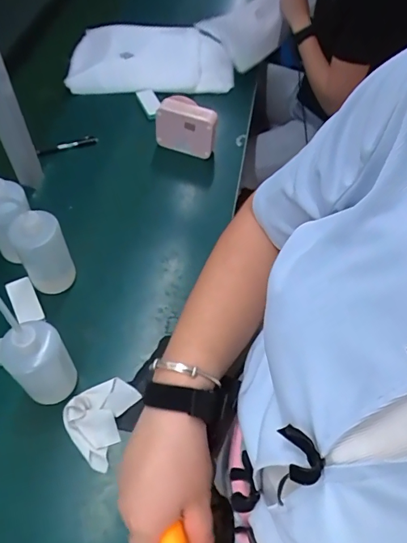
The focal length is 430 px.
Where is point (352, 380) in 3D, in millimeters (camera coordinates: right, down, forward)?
(85, 62, 243)

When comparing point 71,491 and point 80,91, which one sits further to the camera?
point 80,91

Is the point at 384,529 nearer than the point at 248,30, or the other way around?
the point at 384,529

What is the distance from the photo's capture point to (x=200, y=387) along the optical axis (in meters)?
0.353

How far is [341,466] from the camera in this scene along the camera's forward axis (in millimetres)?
237

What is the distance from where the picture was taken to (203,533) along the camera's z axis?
333 mm

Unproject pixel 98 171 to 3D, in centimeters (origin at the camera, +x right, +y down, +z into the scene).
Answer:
(-24.3, -23.1, 98.7)

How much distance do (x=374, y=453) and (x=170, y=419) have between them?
0.161 meters

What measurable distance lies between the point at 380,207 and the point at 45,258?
20.87 inches

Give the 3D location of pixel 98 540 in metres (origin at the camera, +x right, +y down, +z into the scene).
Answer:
(-0.138, 0.352, 0.559)

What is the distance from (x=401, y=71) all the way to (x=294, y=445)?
0.831 ft

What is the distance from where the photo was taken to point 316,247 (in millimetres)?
292

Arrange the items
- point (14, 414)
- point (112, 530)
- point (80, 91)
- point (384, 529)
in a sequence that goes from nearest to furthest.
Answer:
1. point (384, 529)
2. point (112, 530)
3. point (14, 414)
4. point (80, 91)

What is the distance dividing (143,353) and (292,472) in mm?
475

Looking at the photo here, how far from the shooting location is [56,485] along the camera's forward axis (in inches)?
22.82

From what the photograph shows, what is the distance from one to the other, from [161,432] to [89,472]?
325 millimetres

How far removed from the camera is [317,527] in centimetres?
25.1

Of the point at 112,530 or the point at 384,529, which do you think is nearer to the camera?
the point at 384,529

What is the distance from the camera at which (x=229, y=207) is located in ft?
3.418

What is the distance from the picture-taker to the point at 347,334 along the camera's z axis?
0.252m

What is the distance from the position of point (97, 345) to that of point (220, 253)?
1.188 ft

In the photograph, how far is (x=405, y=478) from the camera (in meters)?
0.212

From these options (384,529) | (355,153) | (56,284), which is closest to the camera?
(384,529)
